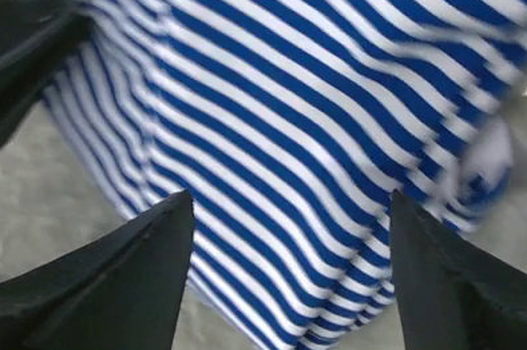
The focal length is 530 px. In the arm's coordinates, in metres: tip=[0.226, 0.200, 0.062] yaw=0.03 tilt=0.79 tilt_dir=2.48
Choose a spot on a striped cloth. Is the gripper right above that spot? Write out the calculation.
Striped cloth: at (319, 0)
Spot straight below the gripper: (356, 165)
Offset right in the picture ≈ -0.014 m
Offset up in the picture ≈ 0.051 m
Picture right, in the arm's axes = (cos(yaw), sin(yaw)) = (cos(0.03), sin(0.03)) = (1.000, 0.030)
Picture up, in the arm's axes = (-sin(yaw), cos(yaw)) = (-0.030, 1.000)
Move = offset right × picture right + offset up × picture up = -0.014 × (1.000, 0.030) + 0.051 × (-0.030, 1.000) = (-0.016, 0.051) m
New position = tip + move = (0.226, 0.200) + (-0.016, 0.051) = (0.210, 0.251) m
Length of the move = √((-0.016)² + 0.051²) = 0.053 m
Lined up (within 0.02 m)? 0.053 ≥ 0.02, so no
